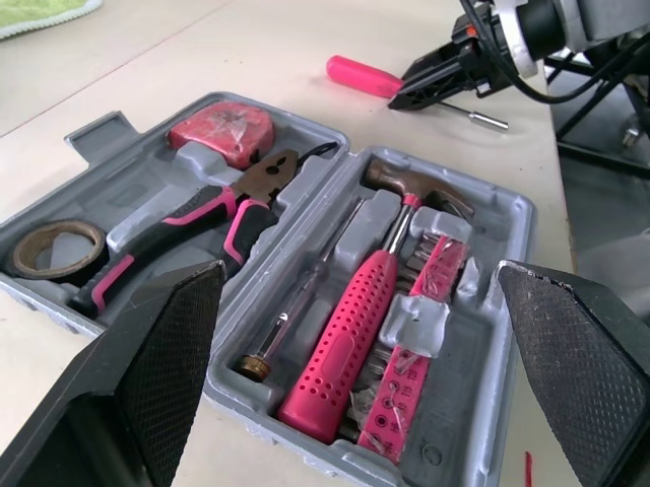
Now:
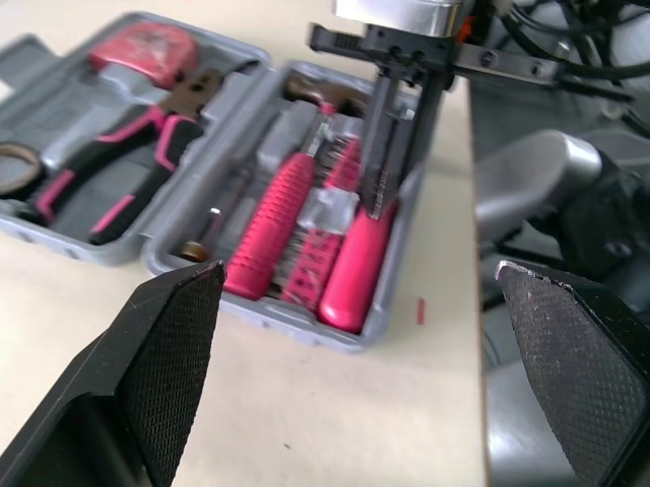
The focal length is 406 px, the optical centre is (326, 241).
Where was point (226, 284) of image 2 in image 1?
[291, 415]
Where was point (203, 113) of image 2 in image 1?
[278, 198]
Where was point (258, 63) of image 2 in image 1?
[337, 146]
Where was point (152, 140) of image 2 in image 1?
[221, 225]
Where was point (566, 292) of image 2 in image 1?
on the gripper
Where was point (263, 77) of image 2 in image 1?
[342, 162]
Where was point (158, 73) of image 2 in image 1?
[234, 153]
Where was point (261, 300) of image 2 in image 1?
[334, 444]
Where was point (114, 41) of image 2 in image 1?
[194, 119]
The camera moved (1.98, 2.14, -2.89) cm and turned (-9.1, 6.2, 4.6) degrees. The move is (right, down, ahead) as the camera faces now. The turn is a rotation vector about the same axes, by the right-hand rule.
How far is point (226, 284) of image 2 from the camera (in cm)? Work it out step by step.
In image 1: (291, 415)
Lens distortion: small
Corrected for the turn = (291, 415) rotated by (9.1, -6.2, -4.6) degrees = (260, 349)
Shift in y = 349 - 284 = 65 px
Pixels from centre = 349 - 241 = 108 px
Depth = (focal length * move down - pixels from centre * move ahead) / shift = (406 * 2.14 - 108 * (-2.89)) / 65 = (868.84 - (-312.12)) / 65 = 1180.96 / 65 = 18.2 cm
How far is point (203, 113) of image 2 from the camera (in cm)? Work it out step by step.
In image 1: (278, 198)
Lens distortion: small
Corrected for the turn = (278, 198) rotated by (9.1, -6.2, -4.6) degrees = (224, 136)
Shift in y = 136 - 113 = 23 px
Pixels from centre = 136 - 241 = -105 px
Depth = (focal length * move down - pixels from centre * move ahead) / shift = (406 * 2.14 - (-105) * (-2.89)) / 23 = (868.84 - 303.45) / 23 = 565.39 / 23 = 24.6 cm
